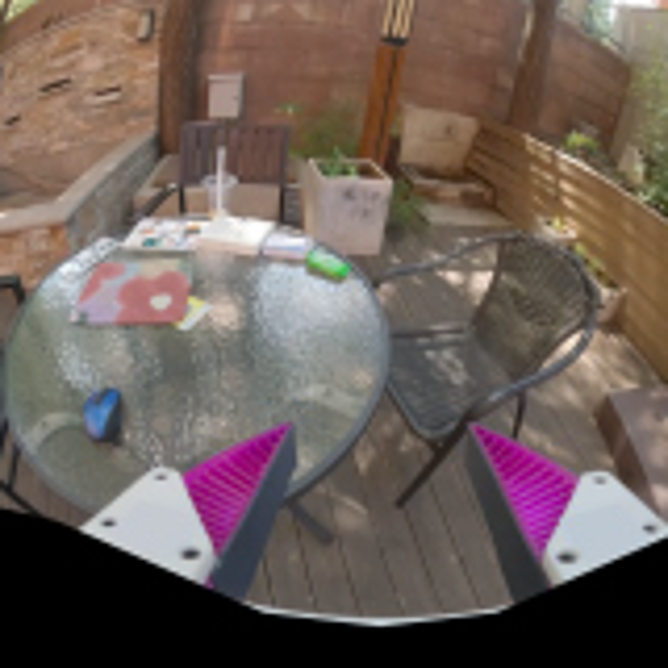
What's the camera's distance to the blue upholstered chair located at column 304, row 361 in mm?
no blue upholstered chair in view
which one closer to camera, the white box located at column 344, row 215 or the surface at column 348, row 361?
the surface at column 348, row 361
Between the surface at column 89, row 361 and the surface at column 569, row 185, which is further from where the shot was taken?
the surface at column 569, row 185
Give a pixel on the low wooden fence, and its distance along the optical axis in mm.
column 645, row 260, 1681 mm
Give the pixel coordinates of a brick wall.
column 290, row 18
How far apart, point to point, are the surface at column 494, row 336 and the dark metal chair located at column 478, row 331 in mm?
approximately 72 mm
